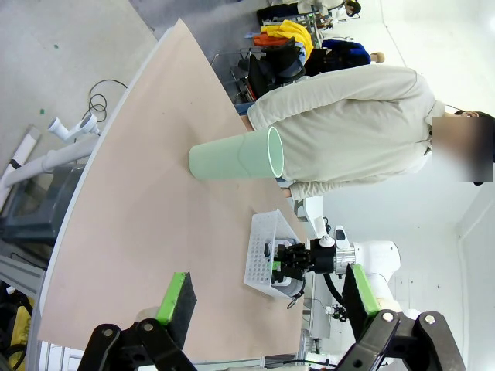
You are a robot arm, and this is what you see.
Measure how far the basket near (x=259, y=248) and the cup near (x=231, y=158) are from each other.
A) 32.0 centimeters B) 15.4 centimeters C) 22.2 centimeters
A) 32.0 centimeters
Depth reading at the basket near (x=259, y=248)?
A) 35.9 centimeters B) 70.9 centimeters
B) 70.9 centimeters
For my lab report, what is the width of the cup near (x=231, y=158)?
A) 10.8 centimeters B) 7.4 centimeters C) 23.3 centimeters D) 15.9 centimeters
B) 7.4 centimeters
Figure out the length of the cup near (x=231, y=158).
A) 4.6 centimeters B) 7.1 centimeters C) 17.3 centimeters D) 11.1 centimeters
C) 17.3 centimeters
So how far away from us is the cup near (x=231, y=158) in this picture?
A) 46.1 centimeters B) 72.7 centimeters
A) 46.1 centimeters
